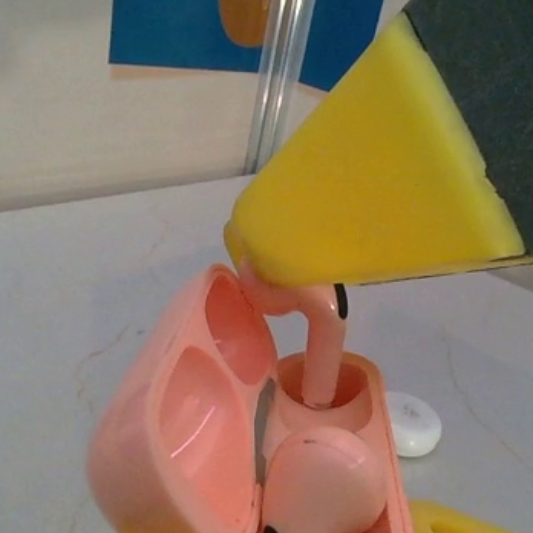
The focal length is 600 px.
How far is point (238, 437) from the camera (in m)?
0.079
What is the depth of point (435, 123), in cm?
7.7
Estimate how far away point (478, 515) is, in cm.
33.5
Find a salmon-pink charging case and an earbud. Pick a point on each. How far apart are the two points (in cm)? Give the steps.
Salmon-pink charging case: at (170, 457), depth ≈ 6.0 cm
Earbud: at (326, 478), depth ≈ 6.8 cm
Difference in the image plane ≈ 1.6 cm
Depth difference = 6.8 - 6.0 = 0.8 cm
Total distance = √(difference in the image plane² + depth difference²) = √(1.6² + 0.8²) = 1.8 cm
